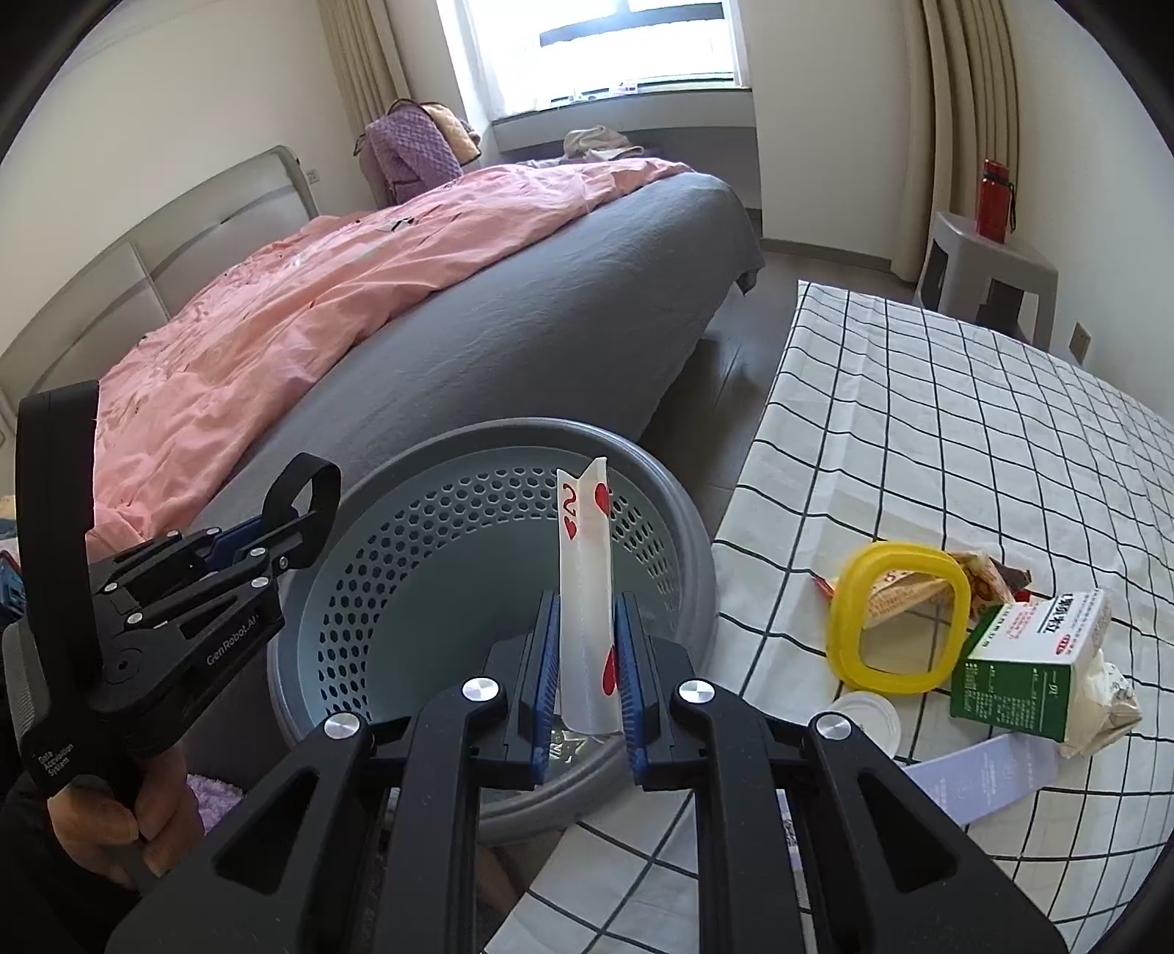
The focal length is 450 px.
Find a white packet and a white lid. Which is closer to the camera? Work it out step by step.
White packet: at (588, 697), depth ≈ 11.4 cm
White lid: at (870, 710), depth ≈ 15.8 cm
Comparison: 11.4 < 15.8
Closer to the camera: white packet
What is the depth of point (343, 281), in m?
0.475
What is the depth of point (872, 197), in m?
1.227
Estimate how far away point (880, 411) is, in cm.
28.0
